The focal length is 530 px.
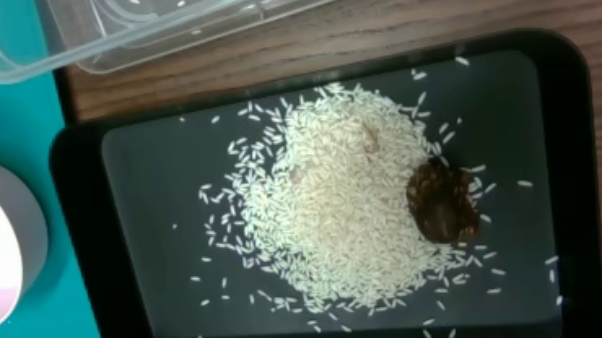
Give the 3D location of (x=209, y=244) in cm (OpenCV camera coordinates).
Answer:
(-5.8, 4.7, 32.5)

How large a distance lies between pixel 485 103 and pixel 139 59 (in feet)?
0.62

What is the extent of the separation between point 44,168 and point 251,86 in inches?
6.07

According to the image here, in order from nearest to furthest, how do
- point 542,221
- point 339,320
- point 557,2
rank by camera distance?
1. point 557,2
2. point 542,221
3. point 339,320

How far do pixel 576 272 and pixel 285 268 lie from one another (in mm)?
151

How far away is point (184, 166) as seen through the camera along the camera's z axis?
315 mm

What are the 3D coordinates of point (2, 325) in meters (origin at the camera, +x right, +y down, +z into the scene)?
(-0.229, 0.121, 0.374)

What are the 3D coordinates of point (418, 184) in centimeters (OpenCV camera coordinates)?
(5.9, 0.8, 28.2)

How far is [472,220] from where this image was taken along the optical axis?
0.938 feet

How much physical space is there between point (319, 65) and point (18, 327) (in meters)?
0.29

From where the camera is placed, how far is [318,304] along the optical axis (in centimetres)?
32.2

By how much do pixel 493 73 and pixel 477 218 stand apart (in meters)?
0.07

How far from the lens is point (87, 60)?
0.31 meters

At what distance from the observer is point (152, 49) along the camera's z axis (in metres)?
0.30

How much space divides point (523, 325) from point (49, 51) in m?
0.31

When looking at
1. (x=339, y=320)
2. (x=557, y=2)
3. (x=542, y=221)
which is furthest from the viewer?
(x=339, y=320)

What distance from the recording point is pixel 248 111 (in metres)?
0.30

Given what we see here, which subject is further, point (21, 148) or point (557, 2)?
point (21, 148)

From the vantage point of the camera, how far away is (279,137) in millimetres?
300

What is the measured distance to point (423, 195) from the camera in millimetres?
277

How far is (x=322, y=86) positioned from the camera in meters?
0.29

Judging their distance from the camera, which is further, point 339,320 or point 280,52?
point 339,320

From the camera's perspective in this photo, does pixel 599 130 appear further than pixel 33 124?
No
